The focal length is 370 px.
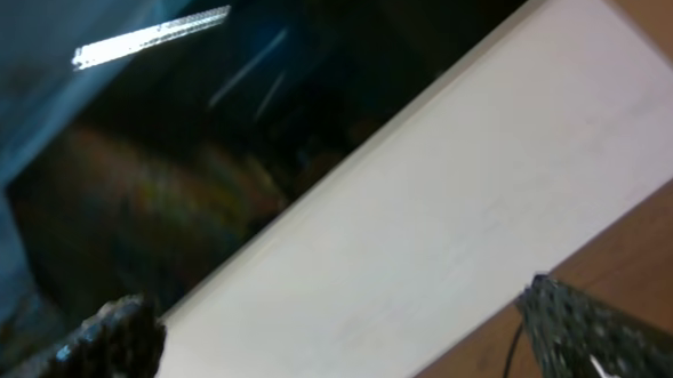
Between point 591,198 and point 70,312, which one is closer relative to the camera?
point 591,198

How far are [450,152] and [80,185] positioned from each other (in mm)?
780

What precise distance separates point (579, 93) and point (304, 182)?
50.9cm

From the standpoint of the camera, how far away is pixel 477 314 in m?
0.67

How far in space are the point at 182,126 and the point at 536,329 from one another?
31.25 inches

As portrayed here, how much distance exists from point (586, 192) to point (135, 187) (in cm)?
87.7

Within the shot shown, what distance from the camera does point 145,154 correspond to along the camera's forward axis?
2.557 ft

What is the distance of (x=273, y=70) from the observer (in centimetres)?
73.6

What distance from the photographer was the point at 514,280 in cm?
66.4

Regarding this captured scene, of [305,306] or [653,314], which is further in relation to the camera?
[305,306]

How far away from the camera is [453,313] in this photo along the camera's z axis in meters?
0.68

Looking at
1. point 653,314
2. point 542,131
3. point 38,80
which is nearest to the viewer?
point 653,314

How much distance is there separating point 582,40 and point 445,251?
42.6cm

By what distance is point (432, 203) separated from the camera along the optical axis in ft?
2.17

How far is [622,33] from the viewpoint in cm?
62.0

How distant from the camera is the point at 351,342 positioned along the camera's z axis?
693 millimetres

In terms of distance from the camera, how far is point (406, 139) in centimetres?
65.5

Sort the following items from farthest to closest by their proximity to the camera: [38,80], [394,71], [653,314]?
[38,80] > [394,71] > [653,314]

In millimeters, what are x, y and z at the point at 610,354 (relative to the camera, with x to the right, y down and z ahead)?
(47, 28, 65)

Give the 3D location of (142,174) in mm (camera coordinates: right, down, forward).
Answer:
(-419, -32, 784)

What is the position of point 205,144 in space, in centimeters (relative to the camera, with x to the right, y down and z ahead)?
(-27.4, -9.3, 76.4)

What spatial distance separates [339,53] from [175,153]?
400mm

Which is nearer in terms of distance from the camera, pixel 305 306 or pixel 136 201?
pixel 305 306
